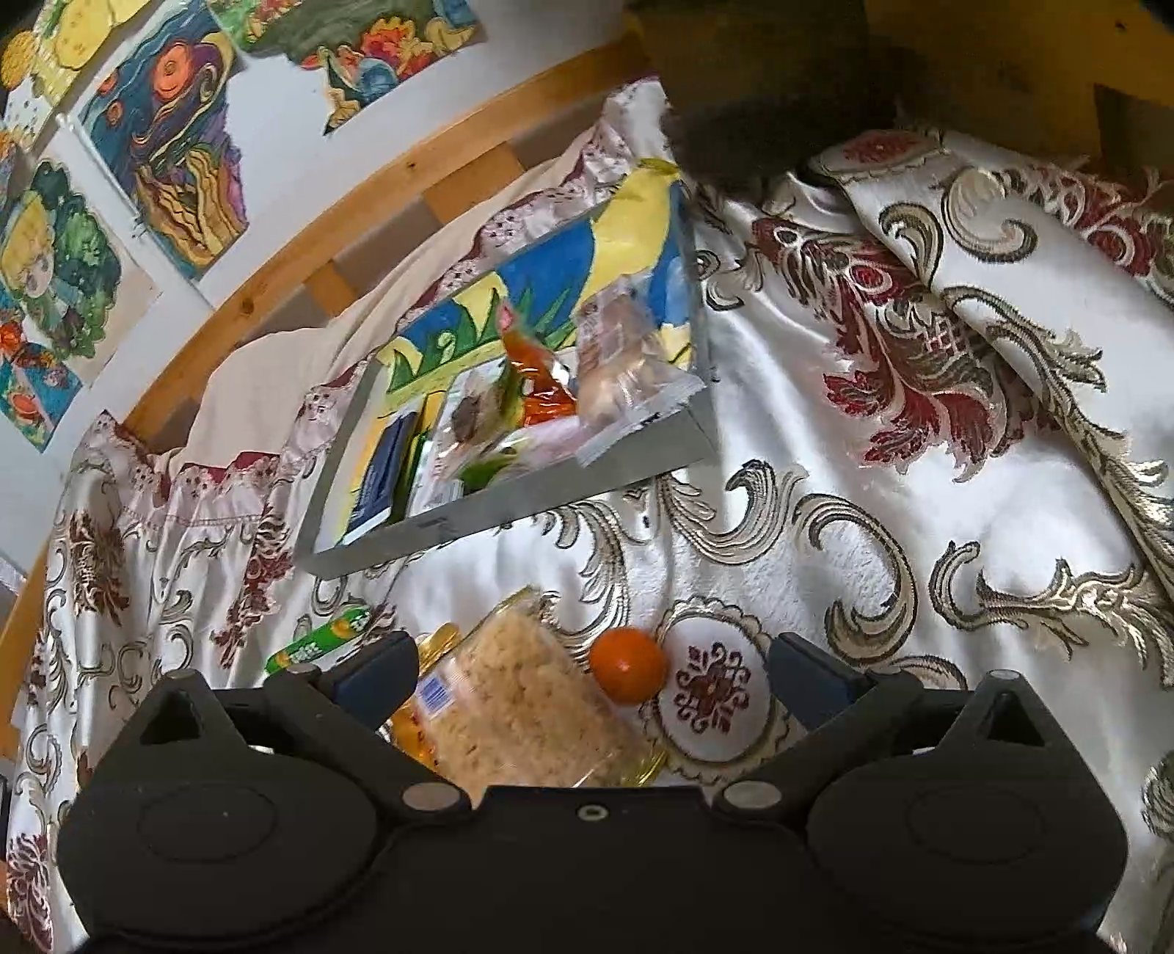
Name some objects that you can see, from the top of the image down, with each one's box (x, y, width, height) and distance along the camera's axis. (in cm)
gray box: [294, 215, 422, 364], 23.7 cm
clear plastic snack bag: [576, 273, 128, 193], 22.6 cm
red snack packet: [496, 300, 80, 126], 28.2 cm
clear plastic snack bag: [460, 416, 123, 77], 25.9 cm
green candy tube: [265, 605, 106, 69], 33.3 cm

